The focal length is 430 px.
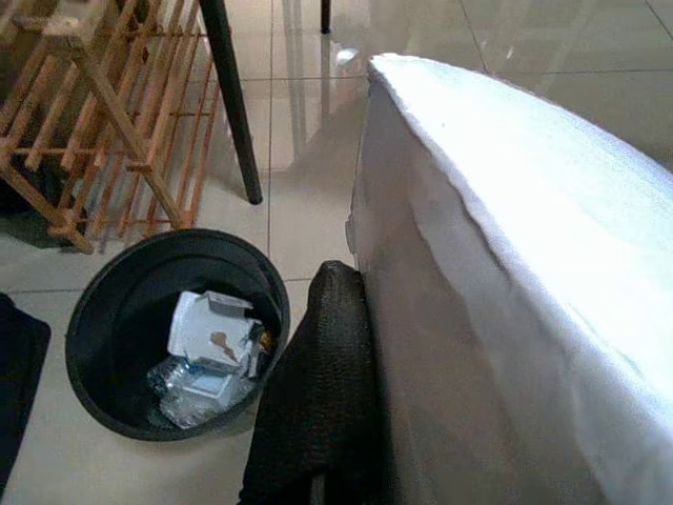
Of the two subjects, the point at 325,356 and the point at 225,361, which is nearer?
the point at 325,356

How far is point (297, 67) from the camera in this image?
98.3cm

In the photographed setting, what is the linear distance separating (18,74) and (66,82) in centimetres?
7.1

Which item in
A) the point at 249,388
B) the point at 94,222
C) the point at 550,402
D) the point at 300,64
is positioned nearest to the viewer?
the point at 550,402

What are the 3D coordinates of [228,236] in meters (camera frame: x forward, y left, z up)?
(0.510, 0.126, 0.015)

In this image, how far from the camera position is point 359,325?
2.72 inches

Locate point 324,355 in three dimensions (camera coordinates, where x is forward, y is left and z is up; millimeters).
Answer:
(62, 1, -15)

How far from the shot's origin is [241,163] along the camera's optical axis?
717 mm

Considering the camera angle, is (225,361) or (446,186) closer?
(446,186)

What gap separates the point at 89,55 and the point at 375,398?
0.452 metres

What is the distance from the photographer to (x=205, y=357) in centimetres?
57.8

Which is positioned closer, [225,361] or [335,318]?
[335,318]

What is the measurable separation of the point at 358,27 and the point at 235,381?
0.884 meters

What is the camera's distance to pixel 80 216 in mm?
738

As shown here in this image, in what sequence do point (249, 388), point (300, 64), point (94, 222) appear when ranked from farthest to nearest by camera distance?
point (300, 64) → point (94, 222) → point (249, 388)

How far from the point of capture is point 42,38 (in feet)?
1.215

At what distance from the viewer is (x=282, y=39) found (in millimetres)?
1028

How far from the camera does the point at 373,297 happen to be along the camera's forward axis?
0.237 feet

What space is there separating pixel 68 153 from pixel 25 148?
89mm

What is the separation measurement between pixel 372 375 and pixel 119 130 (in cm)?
51.6

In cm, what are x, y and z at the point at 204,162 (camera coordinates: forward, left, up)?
(77.7, 23.6, 15.7)

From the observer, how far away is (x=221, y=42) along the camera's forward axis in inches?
20.37

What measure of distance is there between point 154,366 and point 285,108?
596 millimetres
